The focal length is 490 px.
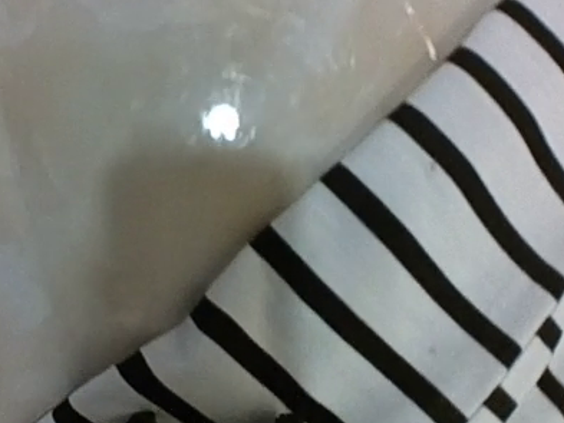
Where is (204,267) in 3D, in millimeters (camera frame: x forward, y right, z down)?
(95, -15, 11)

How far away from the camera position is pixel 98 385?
9.0 cm

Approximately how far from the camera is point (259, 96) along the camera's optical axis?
9.4cm

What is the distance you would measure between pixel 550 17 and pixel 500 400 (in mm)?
84

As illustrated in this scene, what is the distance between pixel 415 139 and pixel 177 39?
0.051 meters

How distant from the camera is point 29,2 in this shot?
8.6 cm

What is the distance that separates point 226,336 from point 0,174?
2.21 inches

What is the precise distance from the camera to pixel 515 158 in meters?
0.092

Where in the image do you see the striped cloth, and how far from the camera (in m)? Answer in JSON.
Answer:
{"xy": [432, 280], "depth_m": 0.091}

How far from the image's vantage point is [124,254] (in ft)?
0.304

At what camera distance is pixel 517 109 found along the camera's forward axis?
9.2 cm

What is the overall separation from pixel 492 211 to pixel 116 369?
0.081 meters

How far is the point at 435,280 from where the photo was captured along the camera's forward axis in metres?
0.091

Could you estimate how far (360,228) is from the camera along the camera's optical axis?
0.091 metres

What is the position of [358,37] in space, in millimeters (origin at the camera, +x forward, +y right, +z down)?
(97, 16, -36)
